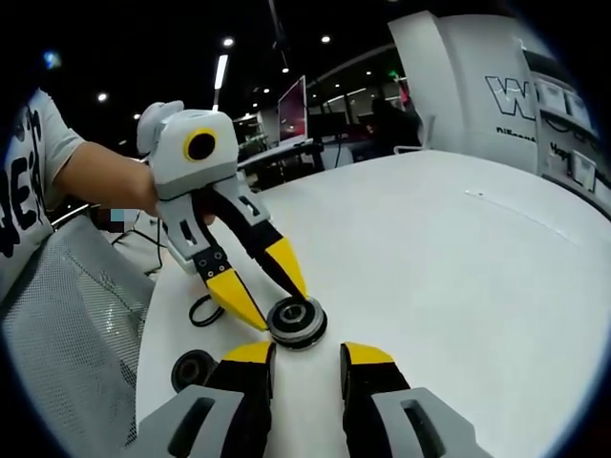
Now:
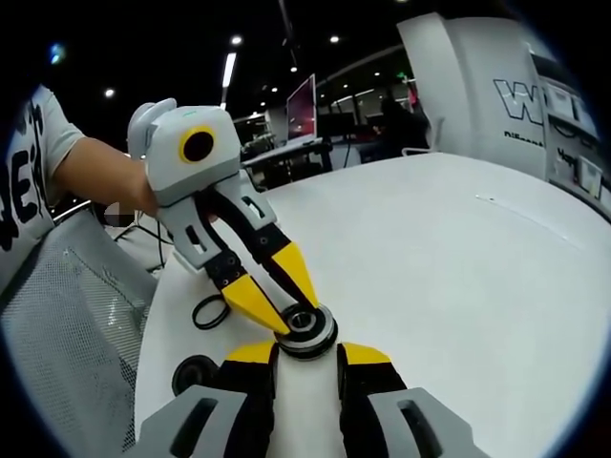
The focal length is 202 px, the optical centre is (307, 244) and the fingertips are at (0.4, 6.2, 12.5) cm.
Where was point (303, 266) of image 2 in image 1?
[294, 260]
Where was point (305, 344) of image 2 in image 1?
[295, 335]
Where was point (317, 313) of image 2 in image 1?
[307, 305]
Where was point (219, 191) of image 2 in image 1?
[217, 190]
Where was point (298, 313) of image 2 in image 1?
[289, 306]
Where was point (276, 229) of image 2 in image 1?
[269, 226]
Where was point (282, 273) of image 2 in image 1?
[276, 266]
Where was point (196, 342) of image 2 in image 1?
[193, 338]
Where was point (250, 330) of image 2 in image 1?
[245, 325]
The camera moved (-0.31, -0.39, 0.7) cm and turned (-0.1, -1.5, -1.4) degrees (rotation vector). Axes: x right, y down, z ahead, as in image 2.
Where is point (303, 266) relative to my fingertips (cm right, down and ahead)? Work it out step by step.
Match in image 1: (294, 260)
Lens distortion: small
Corrected for the turn = (294, 260) rotated by (0.1, 1.5, 1.4) degrees = (299, 259)
Parallax in y = 259 - 266 = -7 px, too small to triangulate
Estimated depth ~ 13.9 cm
Right of the camera = (x - centre x) * depth / focal length = (303 - 307) * 13.9 / 202 = -0.3 cm
Down from the camera = (y - centre y) * depth / focal length = (266 - 244) * 13.9 / 202 = 1.5 cm
Offset = (right, down, depth) - fingertips = (-0.3, 1.5, 13.9) - (0.4, 6.2, 12.5) = (-0.7, -4.7, 1.4) cm
Between the fingers? no
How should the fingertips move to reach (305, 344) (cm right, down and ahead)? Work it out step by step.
Match in image 1: (295, 335)
Lens distortion: too large to triangulate
Estimated depth ~ 11.4 cm
Right of the camera ~ -0.1 cm
Down from the camera ~ 6.2 cm
Offset = (right, down, depth) - fingertips = (-0.1, 6.2, 11.4) - (0.4, 6.2, 12.5) = (-0.5, 0.0, -1.1) cm
Between the fingers? yes
